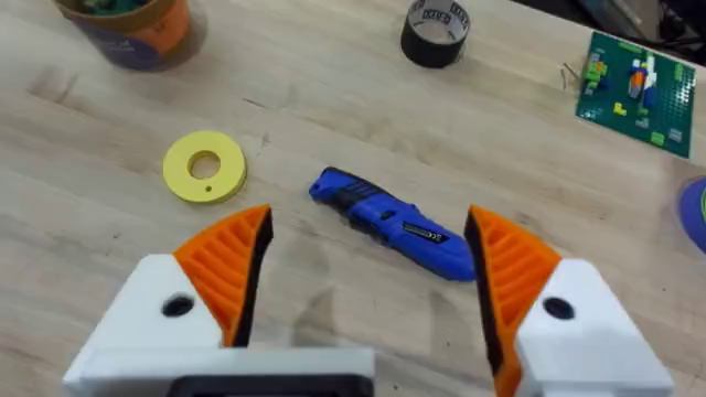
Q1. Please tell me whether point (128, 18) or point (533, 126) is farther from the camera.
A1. In this photo, of point (128, 18) and point (533, 126), the more distant one is point (533, 126).

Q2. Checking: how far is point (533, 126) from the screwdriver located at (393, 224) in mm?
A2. The distance from point (533, 126) to the screwdriver located at (393, 224) is 256 millimetres.

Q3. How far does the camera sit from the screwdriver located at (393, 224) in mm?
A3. The estimated depth of the screwdriver located at (393, 224) from the camera is 430 millimetres.

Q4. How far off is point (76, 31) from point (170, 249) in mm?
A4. The Euclidean distance from point (170, 249) to point (76, 31) measures 323 millimetres.

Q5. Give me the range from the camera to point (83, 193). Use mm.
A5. Point (83, 193) is at a depth of 447 millimetres.

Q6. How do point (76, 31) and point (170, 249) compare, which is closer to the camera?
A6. Point (76, 31) and point (170, 249) differ in depth, and the closer of them is point (170, 249).

